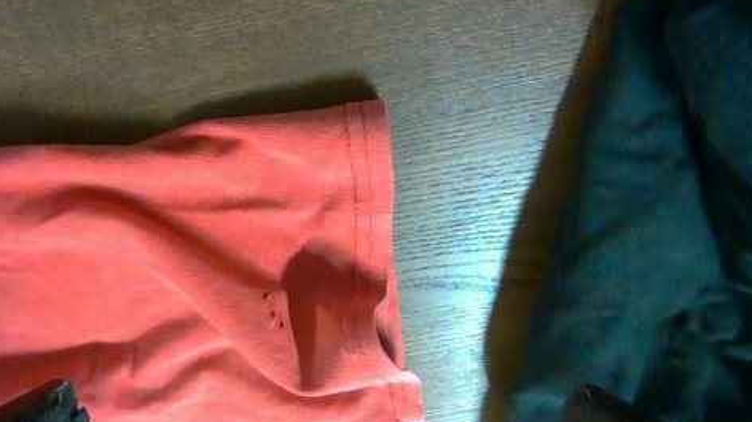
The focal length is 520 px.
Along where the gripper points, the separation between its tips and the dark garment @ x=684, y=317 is 10.4 cm.
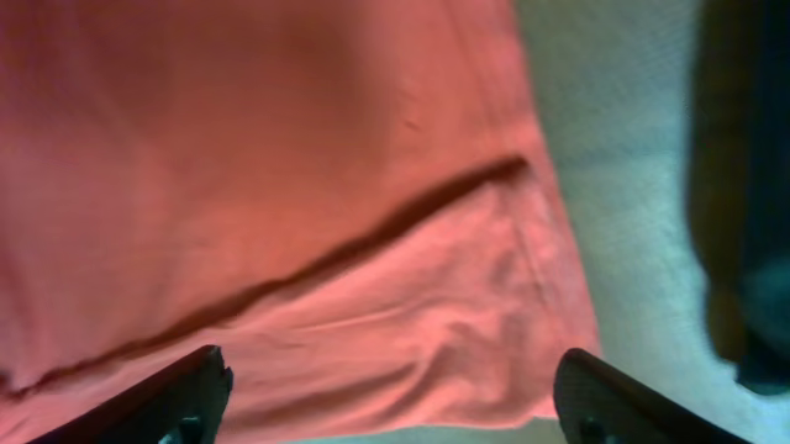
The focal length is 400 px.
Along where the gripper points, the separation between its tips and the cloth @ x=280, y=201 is 10.2 cm.
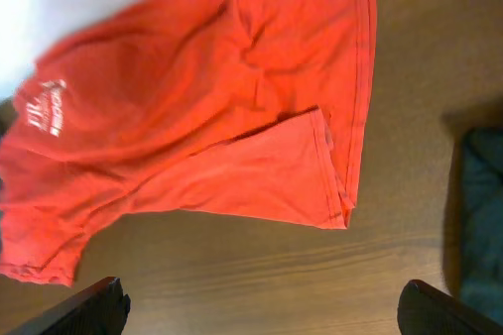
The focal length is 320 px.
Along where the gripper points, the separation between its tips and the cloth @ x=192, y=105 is 38.4 cm.
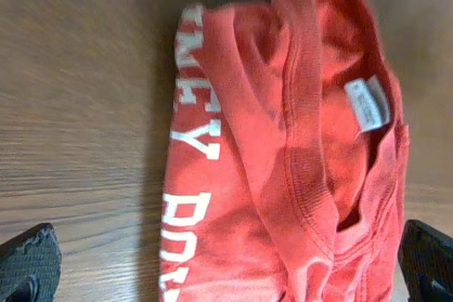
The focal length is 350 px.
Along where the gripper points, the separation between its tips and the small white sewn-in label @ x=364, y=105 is 14.0 cm.
